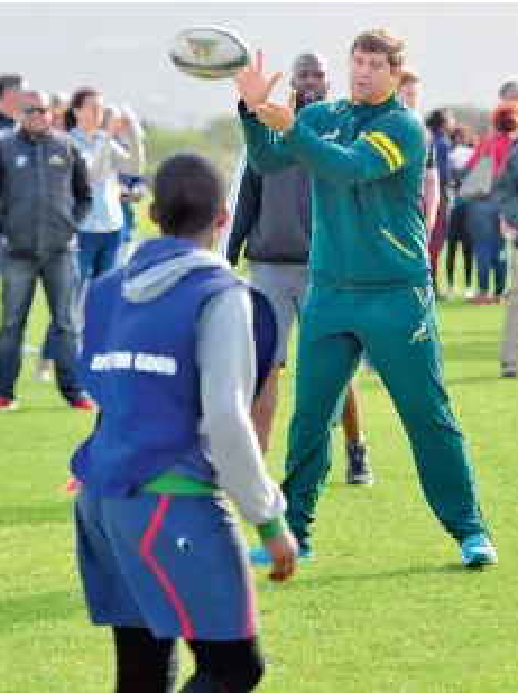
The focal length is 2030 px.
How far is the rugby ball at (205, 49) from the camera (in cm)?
688.7
